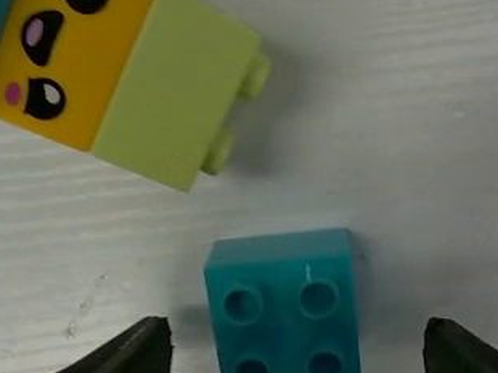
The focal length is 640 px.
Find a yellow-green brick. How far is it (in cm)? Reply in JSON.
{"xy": [195, 60], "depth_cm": 10.7}
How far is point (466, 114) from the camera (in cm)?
14.0
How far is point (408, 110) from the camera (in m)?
0.140
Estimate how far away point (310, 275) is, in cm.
13.1
